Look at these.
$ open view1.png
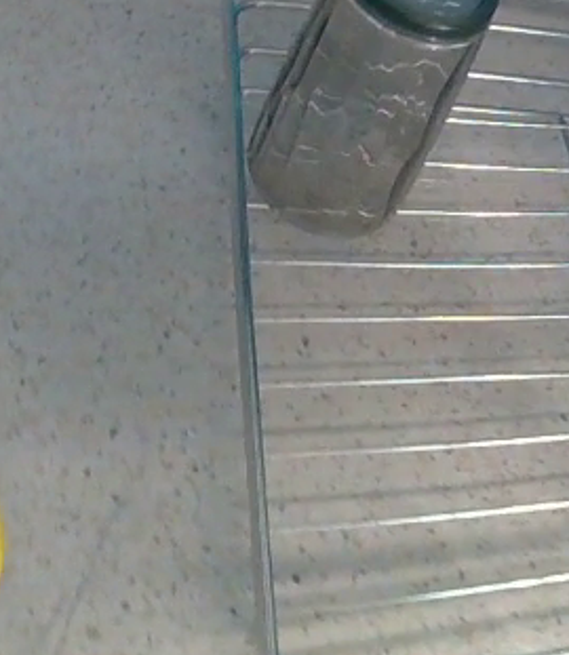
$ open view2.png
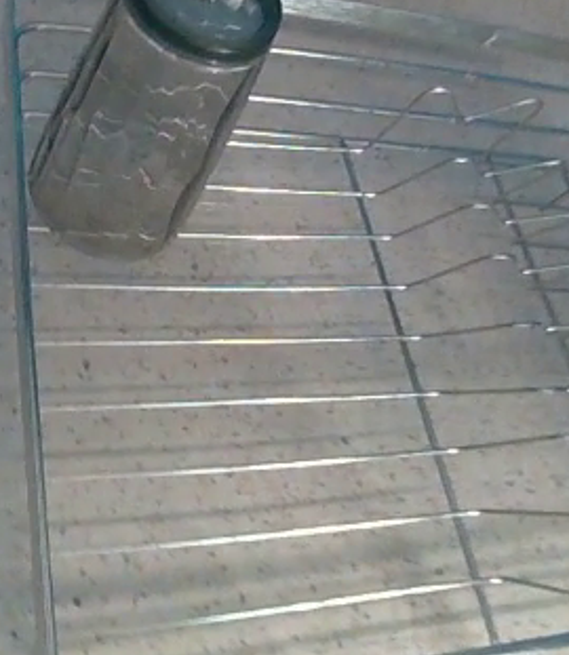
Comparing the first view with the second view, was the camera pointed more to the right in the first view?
No
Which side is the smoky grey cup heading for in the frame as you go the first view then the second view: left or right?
Left
